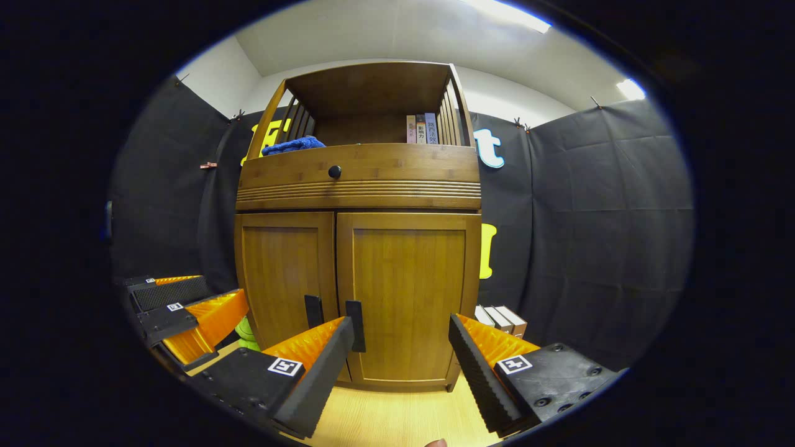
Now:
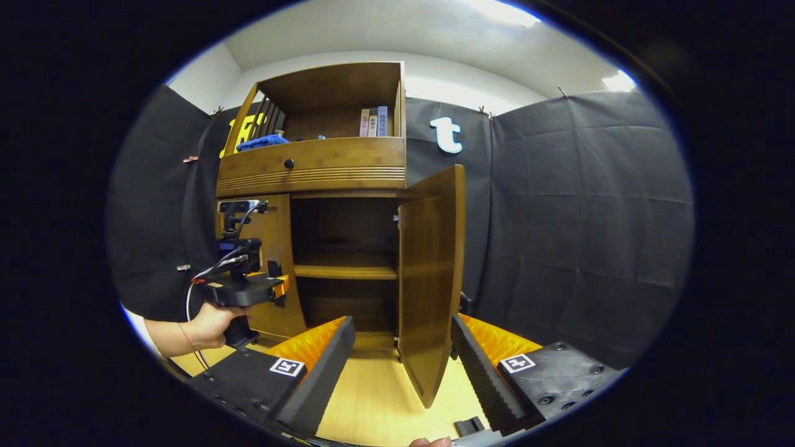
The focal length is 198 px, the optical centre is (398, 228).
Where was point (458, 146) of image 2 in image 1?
[500, 161]
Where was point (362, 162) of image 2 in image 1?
[430, 175]
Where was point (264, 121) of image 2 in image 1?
[292, 127]
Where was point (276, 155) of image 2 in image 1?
[315, 161]
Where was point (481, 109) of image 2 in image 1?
[516, 121]
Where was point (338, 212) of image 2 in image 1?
hidden
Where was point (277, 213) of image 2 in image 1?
[317, 236]
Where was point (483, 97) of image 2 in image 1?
[514, 109]
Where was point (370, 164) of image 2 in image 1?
[440, 177]
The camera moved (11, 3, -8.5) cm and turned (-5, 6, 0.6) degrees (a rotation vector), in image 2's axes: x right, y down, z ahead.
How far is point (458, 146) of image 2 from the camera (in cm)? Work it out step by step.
In image 1: (500, 161)
Lens distortion: too large to triangulate
Depth by eye ≈ 105.5 cm
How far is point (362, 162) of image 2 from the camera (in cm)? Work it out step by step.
In image 1: (430, 175)
Lens distortion: too large to triangulate
Depth by eye ≈ 45.1 cm
